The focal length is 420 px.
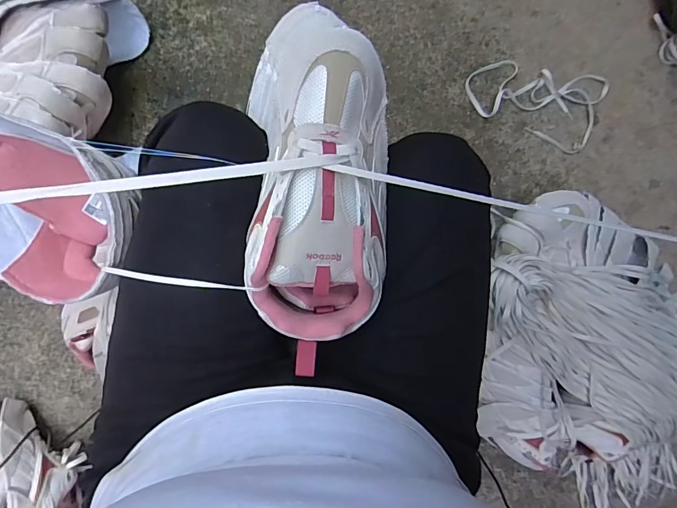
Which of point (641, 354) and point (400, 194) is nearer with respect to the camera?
point (400, 194)

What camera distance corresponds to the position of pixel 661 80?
0.89 metres

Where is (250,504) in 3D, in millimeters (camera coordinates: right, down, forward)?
(-46, 129, 210)

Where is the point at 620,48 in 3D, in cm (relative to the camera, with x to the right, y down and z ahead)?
(57.0, -41.4, 86.4)

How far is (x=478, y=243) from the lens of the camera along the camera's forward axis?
1.311ft

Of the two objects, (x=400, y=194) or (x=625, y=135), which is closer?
(x=400, y=194)

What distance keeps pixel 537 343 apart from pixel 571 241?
18.4 cm

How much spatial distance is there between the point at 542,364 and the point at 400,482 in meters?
0.53

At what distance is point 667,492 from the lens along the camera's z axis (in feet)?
2.90

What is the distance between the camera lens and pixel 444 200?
1.210 feet

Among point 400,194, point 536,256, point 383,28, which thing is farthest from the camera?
point 383,28

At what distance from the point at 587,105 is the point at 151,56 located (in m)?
0.85

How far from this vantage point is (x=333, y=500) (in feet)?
0.74

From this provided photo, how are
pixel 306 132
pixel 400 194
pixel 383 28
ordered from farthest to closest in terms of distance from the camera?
pixel 383 28, pixel 400 194, pixel 306 132

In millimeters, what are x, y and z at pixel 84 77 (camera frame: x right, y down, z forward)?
(-381, -263, 629)

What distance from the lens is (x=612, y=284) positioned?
0.69m

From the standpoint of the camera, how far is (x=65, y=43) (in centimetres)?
61.6

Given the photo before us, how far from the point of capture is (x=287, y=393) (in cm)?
32.3

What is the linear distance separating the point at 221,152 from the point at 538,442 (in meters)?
0.69

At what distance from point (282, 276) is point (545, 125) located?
0.75m

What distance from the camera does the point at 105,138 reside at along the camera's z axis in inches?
30.86

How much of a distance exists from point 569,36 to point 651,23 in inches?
6.80
